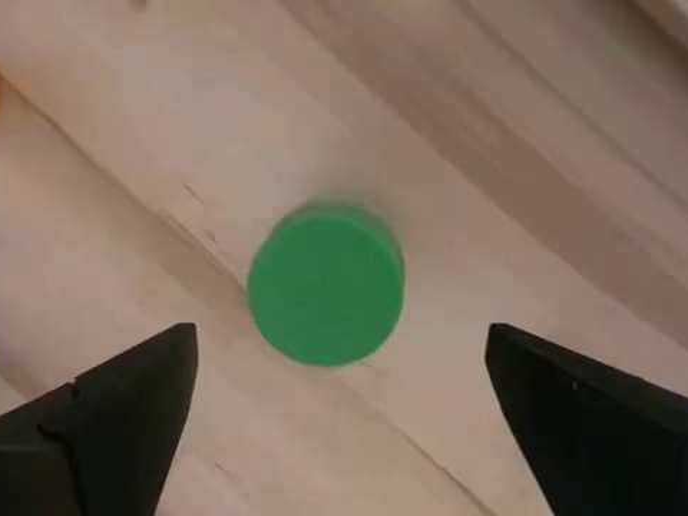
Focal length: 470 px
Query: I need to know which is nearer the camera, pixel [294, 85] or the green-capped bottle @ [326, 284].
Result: the green-capped bottle @ [326, 284]
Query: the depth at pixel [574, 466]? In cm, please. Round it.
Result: 8 cm
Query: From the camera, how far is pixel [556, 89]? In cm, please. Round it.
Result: 21 cm
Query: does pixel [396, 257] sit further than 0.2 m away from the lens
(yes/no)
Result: no
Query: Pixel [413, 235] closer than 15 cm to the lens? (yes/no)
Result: no
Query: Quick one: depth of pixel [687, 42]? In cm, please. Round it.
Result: 17 cm
